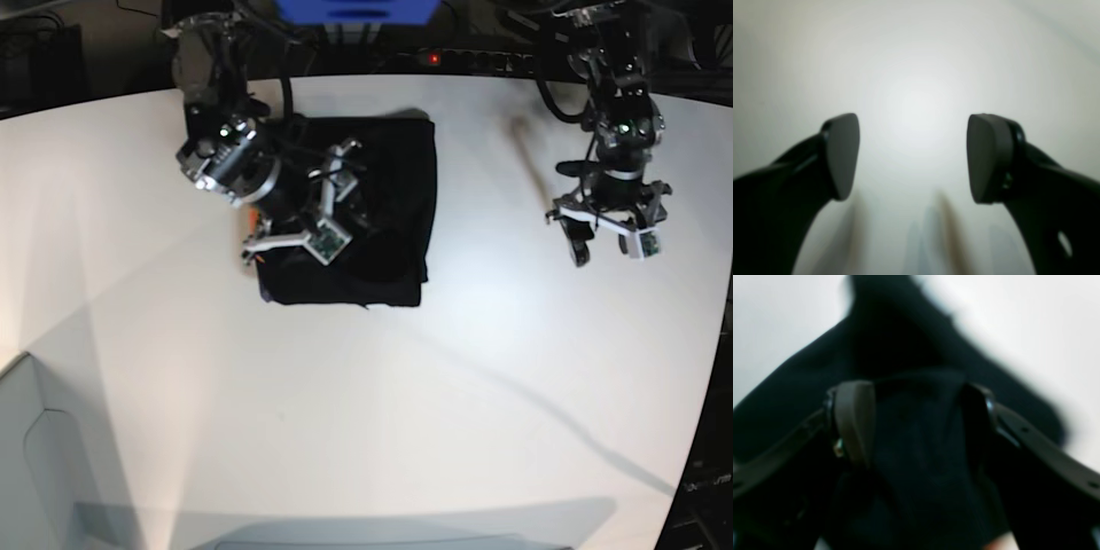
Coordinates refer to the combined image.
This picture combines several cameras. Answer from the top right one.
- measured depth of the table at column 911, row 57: 23 centimeters
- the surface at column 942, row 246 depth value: 19 centimeters
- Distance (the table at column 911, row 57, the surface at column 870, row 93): 6 centimeters
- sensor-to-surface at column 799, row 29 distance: 24 centimeters
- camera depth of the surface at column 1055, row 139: 21 centimeters
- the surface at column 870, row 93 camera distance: 22 centimeters
